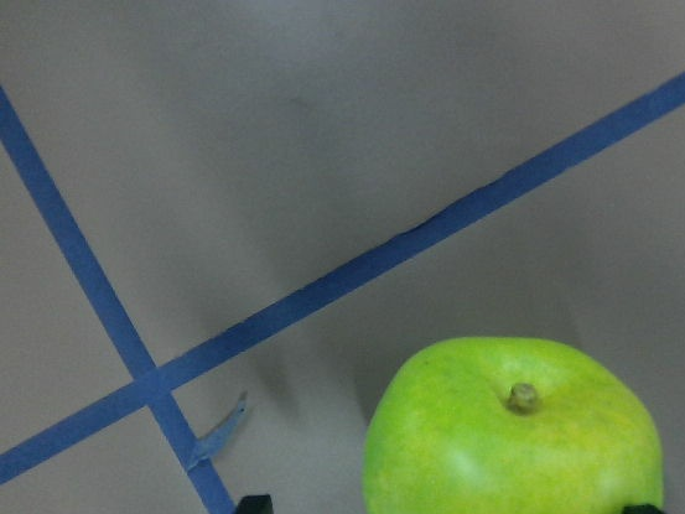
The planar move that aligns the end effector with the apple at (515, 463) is 1.7 centimetres right and 1.8 centimetres up.
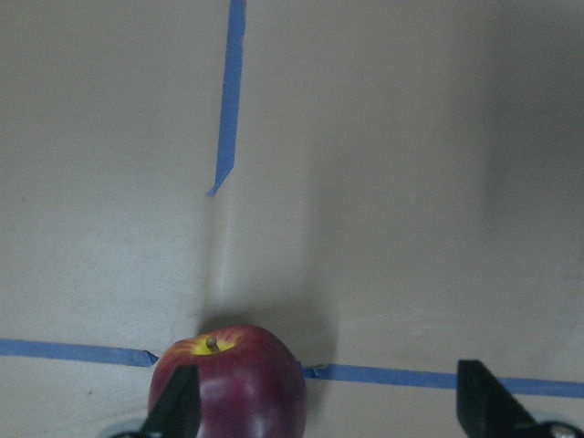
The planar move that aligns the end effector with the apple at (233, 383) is 4.0 centimetres left and 2.3 centimetres down.
